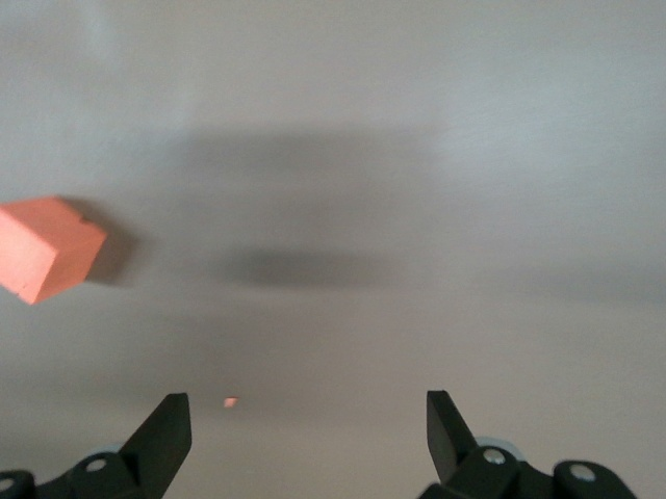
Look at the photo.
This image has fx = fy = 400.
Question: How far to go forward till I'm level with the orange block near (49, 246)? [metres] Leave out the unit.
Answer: 0.164

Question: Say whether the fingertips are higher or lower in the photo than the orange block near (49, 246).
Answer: lower

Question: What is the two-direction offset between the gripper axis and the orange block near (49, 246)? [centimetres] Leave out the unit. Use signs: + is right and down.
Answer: [-21.7, -4.5]

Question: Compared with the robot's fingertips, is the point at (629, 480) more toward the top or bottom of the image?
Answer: bottom

